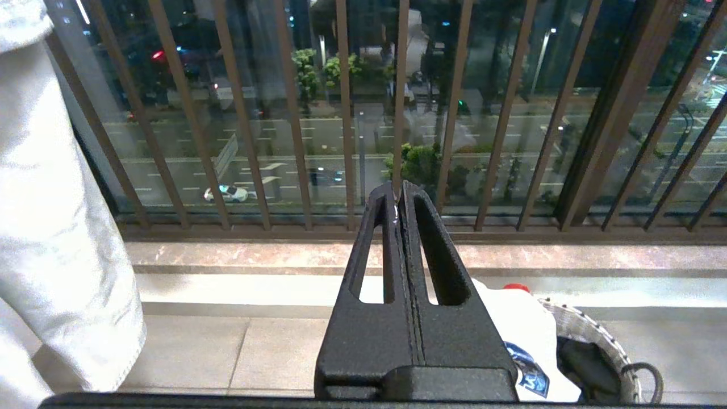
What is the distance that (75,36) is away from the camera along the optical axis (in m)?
0.818

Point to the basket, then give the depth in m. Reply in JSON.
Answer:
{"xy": [590, 336], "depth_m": 0.843}

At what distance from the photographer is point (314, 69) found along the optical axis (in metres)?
0.833

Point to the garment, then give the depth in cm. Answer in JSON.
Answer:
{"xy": [522, 324], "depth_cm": 77.1}

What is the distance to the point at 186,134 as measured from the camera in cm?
96.0

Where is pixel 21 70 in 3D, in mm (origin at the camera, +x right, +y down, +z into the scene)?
(-418, -173, 464)

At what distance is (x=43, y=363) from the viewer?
1.120m

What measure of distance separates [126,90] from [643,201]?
1410mm

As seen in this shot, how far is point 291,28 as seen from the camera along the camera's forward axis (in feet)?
2.562

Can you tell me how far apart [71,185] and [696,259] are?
147.9 cm

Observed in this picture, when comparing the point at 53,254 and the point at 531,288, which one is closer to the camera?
the point at 53,254

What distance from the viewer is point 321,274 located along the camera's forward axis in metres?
1.093

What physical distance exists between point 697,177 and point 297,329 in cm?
123.9

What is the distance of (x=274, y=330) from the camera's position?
1207 millimetres

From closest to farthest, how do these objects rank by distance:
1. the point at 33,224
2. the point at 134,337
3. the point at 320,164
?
the point at 33,224, the point at 134,337, the point at 320,164

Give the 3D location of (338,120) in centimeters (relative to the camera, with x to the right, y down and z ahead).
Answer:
(-5.4, -21.9, 91.6)

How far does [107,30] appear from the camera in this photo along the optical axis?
793 mm

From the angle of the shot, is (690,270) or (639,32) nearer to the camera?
(639,32)

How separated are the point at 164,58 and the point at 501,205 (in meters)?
0.954
